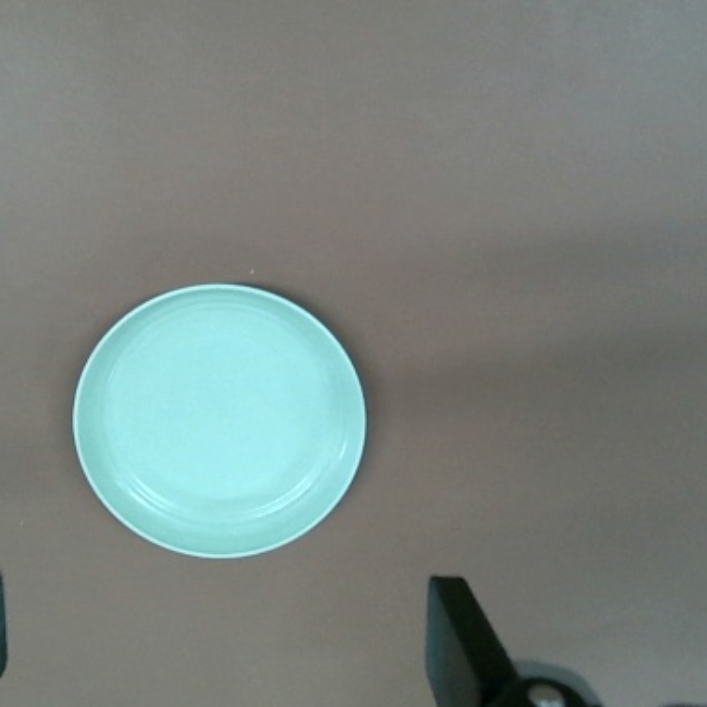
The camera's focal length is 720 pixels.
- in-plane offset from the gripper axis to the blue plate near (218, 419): left 22 millimetres; down 42 millimetres
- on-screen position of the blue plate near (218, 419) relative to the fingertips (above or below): above
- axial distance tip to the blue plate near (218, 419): 337 millimetres
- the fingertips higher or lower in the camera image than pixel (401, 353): lower
